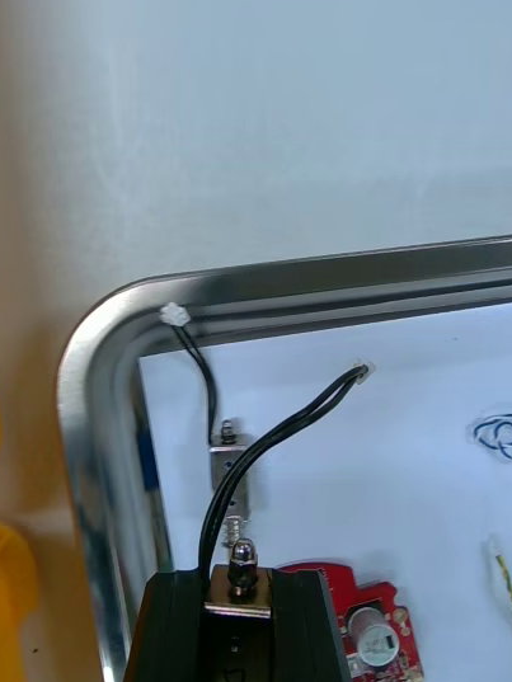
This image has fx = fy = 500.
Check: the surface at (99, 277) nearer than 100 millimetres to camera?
No
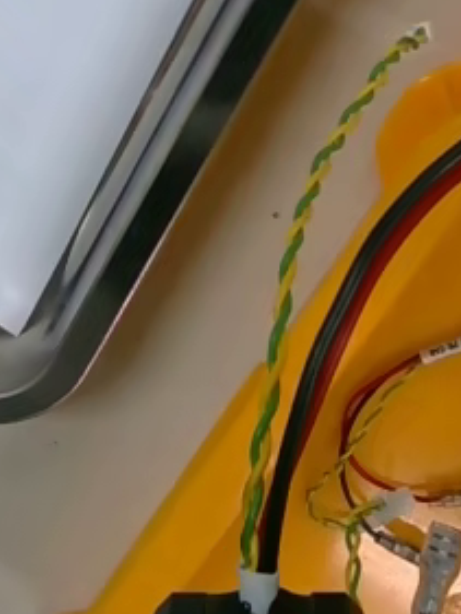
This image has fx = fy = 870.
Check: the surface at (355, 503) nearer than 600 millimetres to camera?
Yes
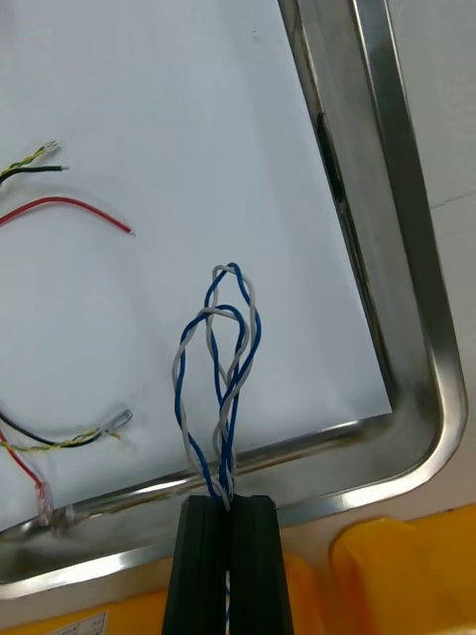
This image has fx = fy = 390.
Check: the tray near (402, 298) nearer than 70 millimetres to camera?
No
